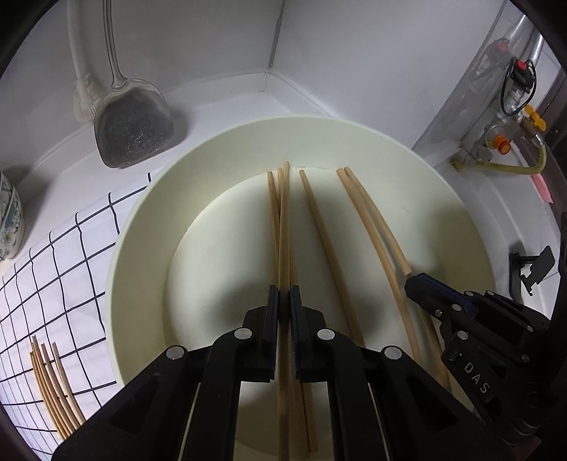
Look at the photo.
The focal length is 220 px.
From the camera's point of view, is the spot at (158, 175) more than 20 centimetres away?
No.
